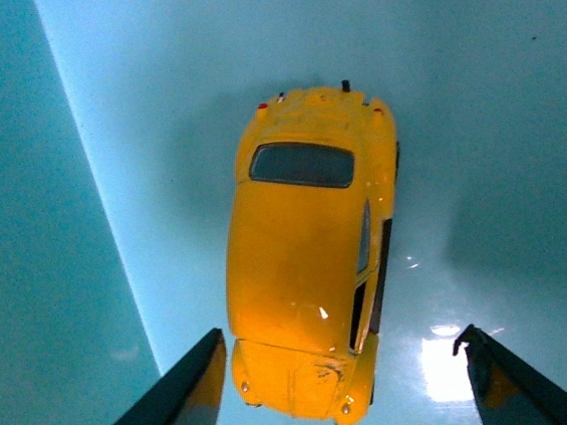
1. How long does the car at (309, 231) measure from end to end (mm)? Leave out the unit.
91
